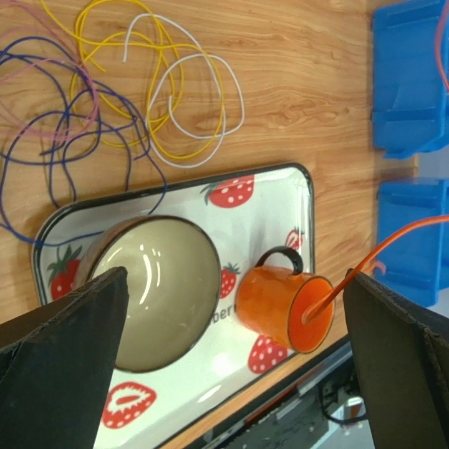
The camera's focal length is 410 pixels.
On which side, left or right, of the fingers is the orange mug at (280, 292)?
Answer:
right
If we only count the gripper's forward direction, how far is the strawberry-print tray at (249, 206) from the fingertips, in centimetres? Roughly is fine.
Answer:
around 25 cm
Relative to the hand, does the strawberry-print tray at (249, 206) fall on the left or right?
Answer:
right
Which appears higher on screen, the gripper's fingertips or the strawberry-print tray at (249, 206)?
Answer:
the strawberry-print tray at (249, 206)
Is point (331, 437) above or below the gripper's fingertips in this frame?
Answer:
below
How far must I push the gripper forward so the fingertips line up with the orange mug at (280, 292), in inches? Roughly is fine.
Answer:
around 6 in
